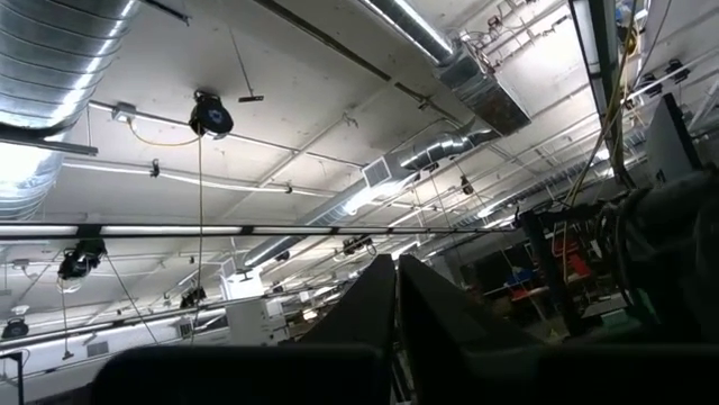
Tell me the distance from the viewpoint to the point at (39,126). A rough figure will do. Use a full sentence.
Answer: From the viewpoint of this photo, the point at (39,126) is 153 centimeters away.
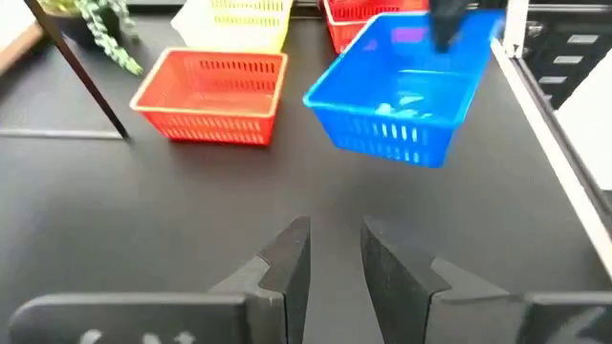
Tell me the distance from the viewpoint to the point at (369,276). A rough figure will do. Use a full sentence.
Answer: From the viewpoint of this photo, the point at (369,276) is 9 centimeters away.
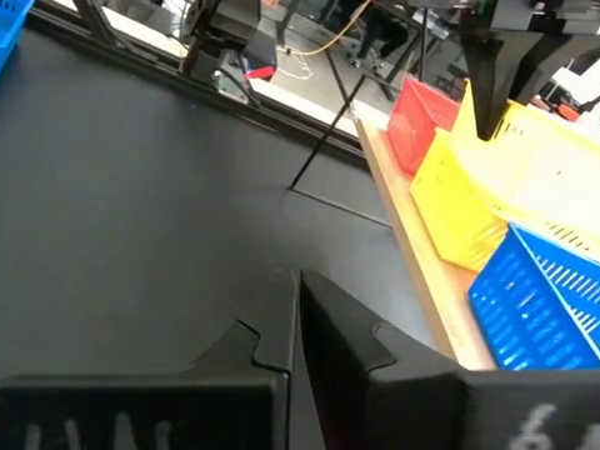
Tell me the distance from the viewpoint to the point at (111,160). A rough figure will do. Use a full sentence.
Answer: From the viewpoint of this photo, the point at (111,160) is 42 centimeters away.
